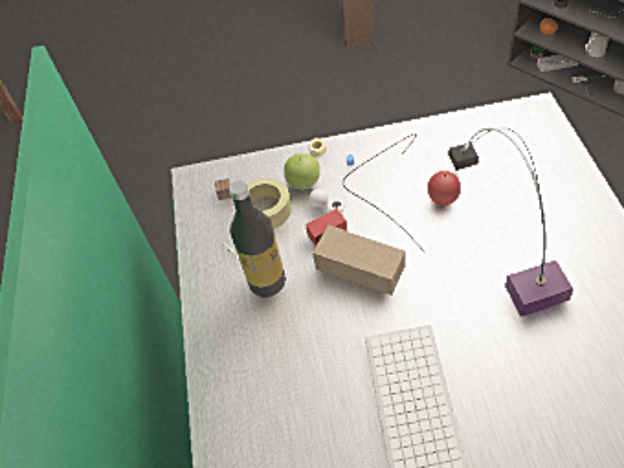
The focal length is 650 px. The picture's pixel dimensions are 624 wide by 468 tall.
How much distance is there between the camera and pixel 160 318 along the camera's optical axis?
1.758m

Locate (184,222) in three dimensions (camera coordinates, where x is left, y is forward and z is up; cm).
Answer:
(27.3, 147.9, 2.7)

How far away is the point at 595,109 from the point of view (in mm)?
2608

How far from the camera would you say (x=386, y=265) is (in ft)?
4.203

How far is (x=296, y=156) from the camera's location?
1456 millimetres

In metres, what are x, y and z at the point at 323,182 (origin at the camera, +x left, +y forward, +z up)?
(-0.029, 1.502, 0.120)

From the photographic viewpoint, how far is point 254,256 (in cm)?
122.4

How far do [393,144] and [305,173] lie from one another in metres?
0.248

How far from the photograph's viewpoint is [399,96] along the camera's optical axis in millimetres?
2776

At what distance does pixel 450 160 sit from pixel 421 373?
1.770ft

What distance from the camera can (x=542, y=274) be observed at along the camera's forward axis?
119.3 centimetres

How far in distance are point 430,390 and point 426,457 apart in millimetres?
117

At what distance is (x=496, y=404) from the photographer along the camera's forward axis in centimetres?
115.4

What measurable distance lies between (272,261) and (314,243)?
0.153 metres

